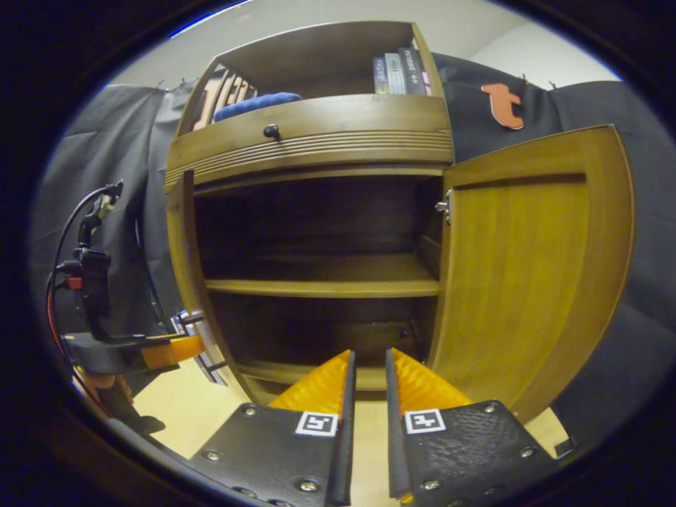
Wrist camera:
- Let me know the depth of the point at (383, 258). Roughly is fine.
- 57 cm
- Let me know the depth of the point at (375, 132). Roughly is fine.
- 28 cm
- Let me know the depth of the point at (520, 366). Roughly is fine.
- 12 cm
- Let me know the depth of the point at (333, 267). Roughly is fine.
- 52 cm
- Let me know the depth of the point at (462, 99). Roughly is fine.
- 59 cm
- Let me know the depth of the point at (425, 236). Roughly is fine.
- 48 cm
